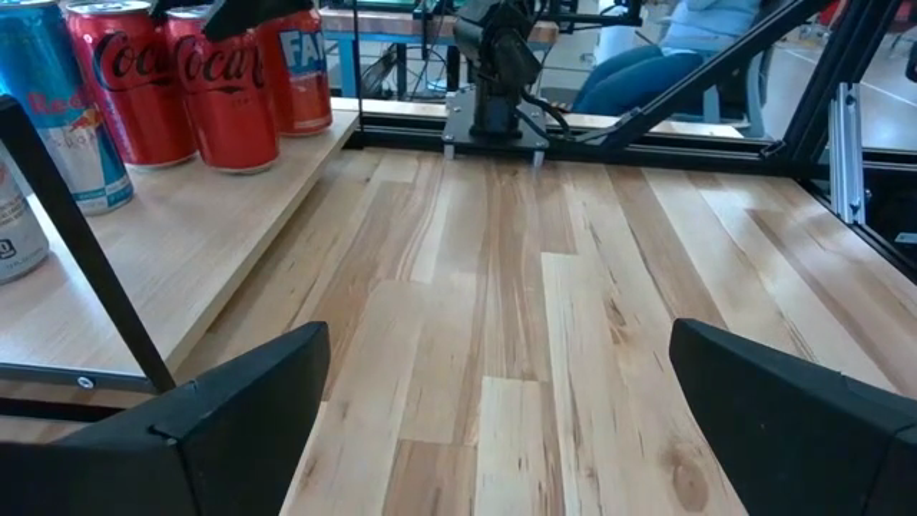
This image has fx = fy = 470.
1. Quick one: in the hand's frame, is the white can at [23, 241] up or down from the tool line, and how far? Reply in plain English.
For the arm to point straight at the white can at [23, 241], its up/down shift in the gripper's frame is 26 mm down.
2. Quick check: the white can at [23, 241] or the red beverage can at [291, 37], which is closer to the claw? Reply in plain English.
From the fingertips, the nearer of the white can at [23, 241] and the red beverage can at [291, 37] is the white can.
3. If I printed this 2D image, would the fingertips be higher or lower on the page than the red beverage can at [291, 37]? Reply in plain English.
In the 2D image, the fingertips appear lower than the red beverage can at [291, 37].
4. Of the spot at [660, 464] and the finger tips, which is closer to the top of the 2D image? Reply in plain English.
The finger tips are closer to the top edge than the spot at [660, 464].
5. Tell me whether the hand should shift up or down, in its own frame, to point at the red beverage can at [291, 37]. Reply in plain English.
In the gripper frame, pointing straight at the red beverage can at [291, 37] requires the gripper to move up.
